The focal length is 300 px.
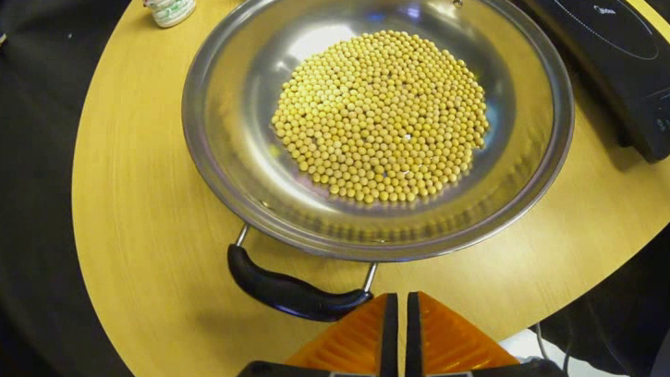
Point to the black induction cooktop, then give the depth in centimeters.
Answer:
(605, 41), 18.2 centimeters

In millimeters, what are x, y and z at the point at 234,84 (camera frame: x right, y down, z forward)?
(-83, -89, 211)

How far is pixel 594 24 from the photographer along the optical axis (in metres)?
0.190

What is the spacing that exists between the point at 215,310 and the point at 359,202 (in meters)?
0.150

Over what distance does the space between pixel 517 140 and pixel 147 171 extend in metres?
0.318

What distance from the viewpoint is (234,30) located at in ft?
0.647

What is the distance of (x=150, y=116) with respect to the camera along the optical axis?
0.857 feet

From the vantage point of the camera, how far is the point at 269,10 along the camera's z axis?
8.03 inches

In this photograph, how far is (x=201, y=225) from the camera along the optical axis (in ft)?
0.727

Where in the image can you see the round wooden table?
(135,230)

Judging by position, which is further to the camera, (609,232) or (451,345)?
(609,232)

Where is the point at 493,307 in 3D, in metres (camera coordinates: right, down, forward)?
(0.110, 0.103, 0.178)

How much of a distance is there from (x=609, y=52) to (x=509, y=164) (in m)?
0.223

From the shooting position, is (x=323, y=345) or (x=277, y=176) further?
(x=277, y=176)

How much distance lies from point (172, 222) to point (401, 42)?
269 millimetres

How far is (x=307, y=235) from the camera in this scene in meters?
0.154

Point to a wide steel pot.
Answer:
(244, 128)

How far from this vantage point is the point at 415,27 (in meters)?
0.228

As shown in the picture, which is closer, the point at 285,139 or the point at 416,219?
the point at 416,219

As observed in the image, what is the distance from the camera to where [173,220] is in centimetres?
22.5
